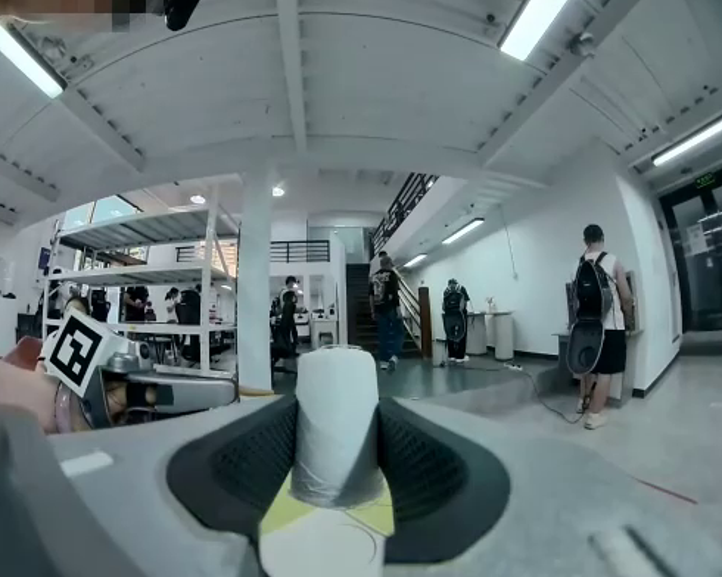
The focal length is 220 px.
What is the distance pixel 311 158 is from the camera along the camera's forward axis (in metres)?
2.022

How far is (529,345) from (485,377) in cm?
122.9

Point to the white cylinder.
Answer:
(335,421)

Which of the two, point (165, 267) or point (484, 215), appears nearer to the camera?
point (165, 267)

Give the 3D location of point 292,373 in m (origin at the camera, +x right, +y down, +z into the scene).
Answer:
(-0.913, 1.150, 2.809)

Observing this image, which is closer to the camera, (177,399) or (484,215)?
(177,399)

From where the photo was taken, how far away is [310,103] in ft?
5.278

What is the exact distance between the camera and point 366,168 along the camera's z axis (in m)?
2.239

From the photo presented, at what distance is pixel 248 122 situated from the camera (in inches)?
66.91

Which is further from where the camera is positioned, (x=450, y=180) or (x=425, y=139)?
(x=450, y=180)

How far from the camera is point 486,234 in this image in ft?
12.841

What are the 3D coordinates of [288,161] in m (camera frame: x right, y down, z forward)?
(-0.715, -1.290, 1.994)

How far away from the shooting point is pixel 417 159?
2.207 m

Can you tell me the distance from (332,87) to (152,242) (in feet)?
7.528

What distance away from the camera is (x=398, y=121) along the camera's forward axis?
6.226ft

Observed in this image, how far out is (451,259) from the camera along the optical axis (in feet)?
16.657

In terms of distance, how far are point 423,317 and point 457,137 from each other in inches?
111.43

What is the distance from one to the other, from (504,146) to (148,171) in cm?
394.9
